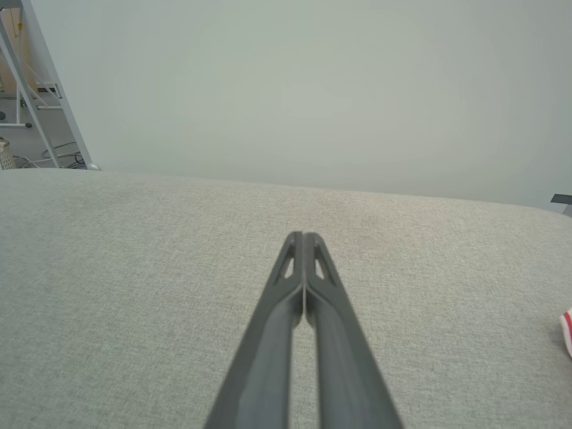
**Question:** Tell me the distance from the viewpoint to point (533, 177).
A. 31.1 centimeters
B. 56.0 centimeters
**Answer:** B.

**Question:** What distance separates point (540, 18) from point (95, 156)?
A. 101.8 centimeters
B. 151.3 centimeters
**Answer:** A.

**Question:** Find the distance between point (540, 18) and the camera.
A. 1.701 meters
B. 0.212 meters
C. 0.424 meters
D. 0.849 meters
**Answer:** C.

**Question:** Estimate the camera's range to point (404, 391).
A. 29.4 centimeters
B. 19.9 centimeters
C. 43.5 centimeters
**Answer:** B.

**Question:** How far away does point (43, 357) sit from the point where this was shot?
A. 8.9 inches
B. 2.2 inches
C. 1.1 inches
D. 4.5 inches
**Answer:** A.

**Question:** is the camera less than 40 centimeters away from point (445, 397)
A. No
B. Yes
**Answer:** B.

